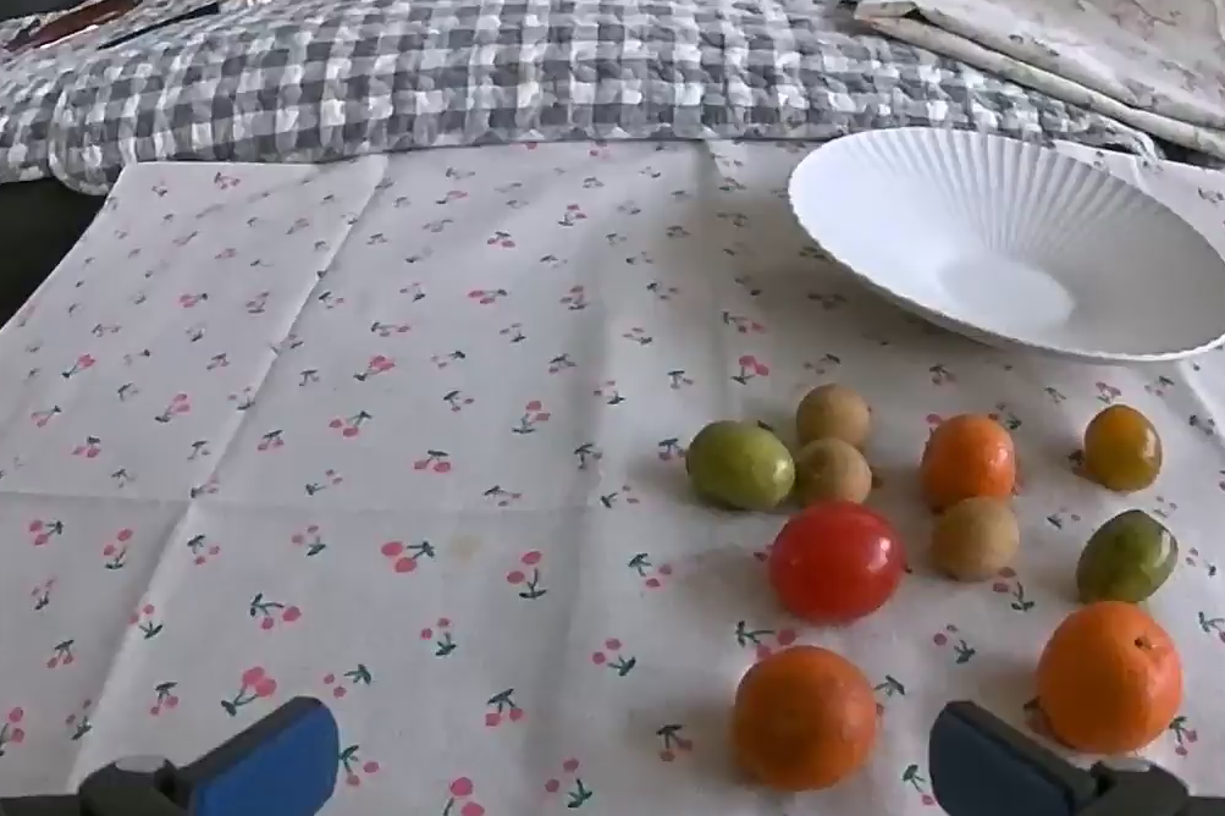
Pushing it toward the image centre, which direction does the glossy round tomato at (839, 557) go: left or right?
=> left
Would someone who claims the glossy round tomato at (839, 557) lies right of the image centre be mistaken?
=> no
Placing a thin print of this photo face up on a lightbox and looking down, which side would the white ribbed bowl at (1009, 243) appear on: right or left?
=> right
